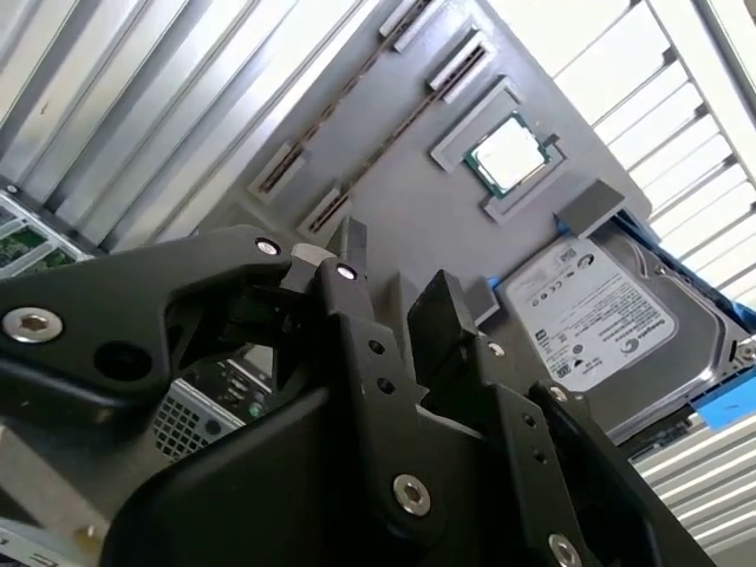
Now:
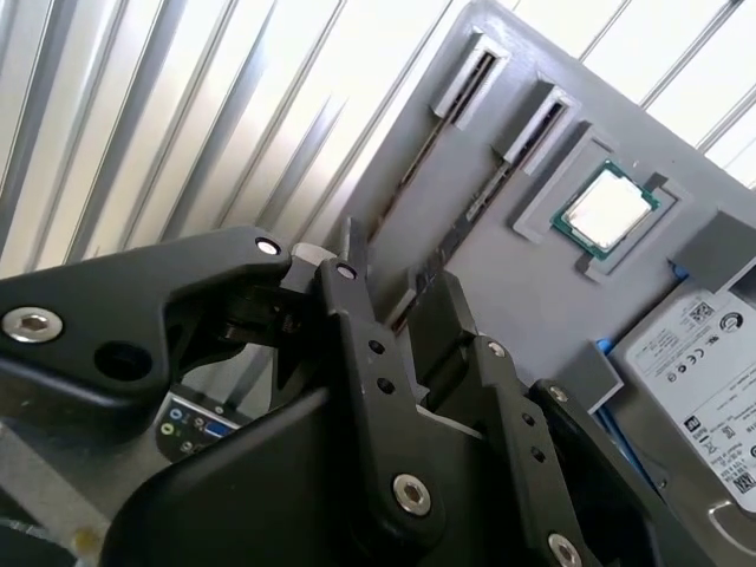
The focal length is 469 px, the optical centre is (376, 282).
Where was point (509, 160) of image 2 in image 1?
[434, 87]
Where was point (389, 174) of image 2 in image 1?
[334, 85]
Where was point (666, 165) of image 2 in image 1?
[562, 129]
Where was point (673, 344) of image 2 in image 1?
[543, 279]
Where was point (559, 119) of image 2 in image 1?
[478, 61]
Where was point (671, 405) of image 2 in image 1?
[530, 323]
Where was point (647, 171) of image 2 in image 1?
[547, 132]
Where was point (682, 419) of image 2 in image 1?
[534, 332]
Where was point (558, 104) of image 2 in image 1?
[479, 47]
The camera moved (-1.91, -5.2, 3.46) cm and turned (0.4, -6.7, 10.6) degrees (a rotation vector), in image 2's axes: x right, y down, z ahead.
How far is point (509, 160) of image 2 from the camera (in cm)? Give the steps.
Same point in image 1: (434, 87)
Lens distortion: small
With the camera's turn undone = (434, 87) rotated by (-0.4, 6.7, -10.6) degrees = (453, 75)
Disparity in y = 75 - 160 = -85 px
Pixels from centre = 75 - 282 = -207 px
Depth = (focal length * move down - pixels from centre * move ahead) / disparity = (469 * (-5.2) - (-207) * 3.46) / (-85) = (-2438.8 - (-716.22)) / (-85) = -1722.58 / (-85) = 20.3 cm
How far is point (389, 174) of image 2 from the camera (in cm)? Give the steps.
Same point in image 1: (334, 85)
Lens distortion: small
With the camera's turn undone = (334, 85) rotated by (-0.4, 6.7, -10.6) degrees = (354, 96)
Disparity in y = 96 - 174 = -78 px
Pixels from centre = 96 - 282 = -186 px
Depth = (focal length * move down - pixels from centre * move ahead) / disparity = (469 * (-5.2) - (-186) * 3.46) / (-78) = (-2438.8 - (-643.56)) / (-78) = -1795.24 / (-78) = 23.0 cm
